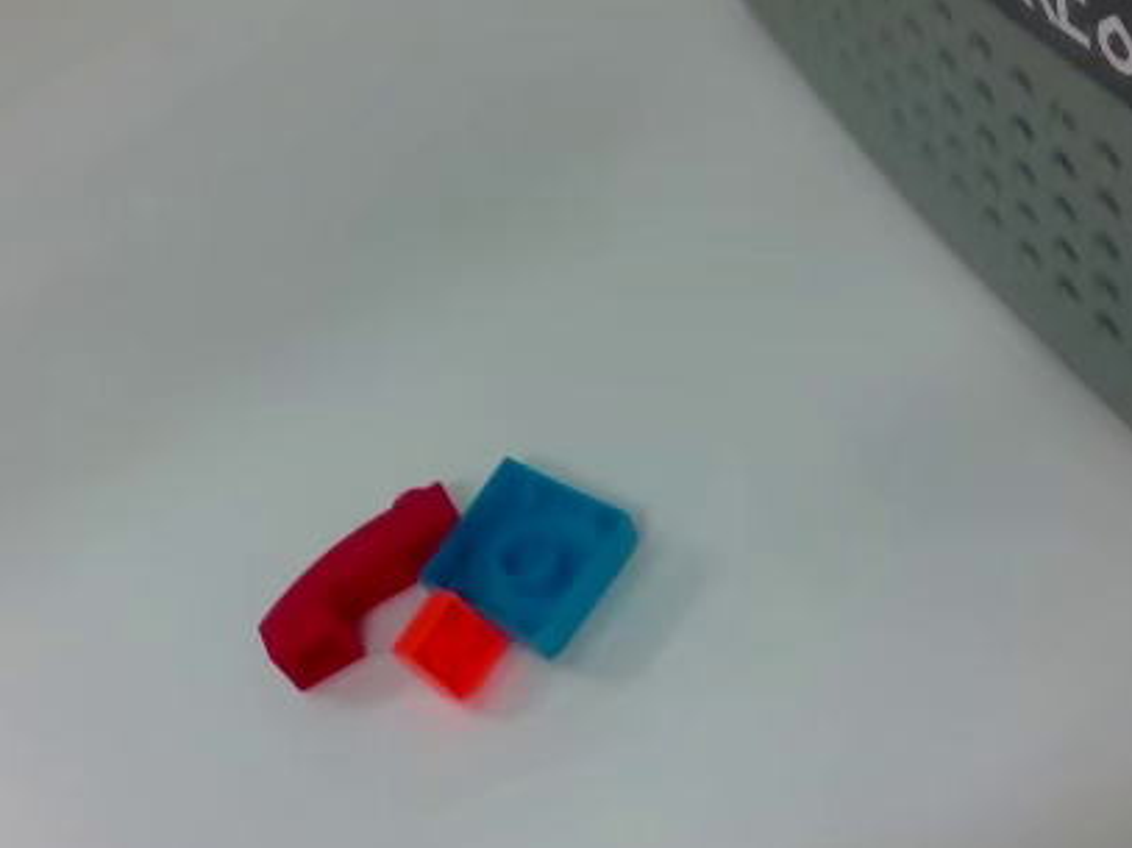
Query: In the camera image, which way should you move to go from the blue block at pixel (529, 554) toward the curved red block at pixel (351, 588), right or left?
1) right
2) left
Result: 2
Query: In a horizontally flipped copy of this photo, is the curved red block at pixel (351, 588) to the left or right of the blue block at pixel (529, 554)?
1) right
2) left
Result: 1
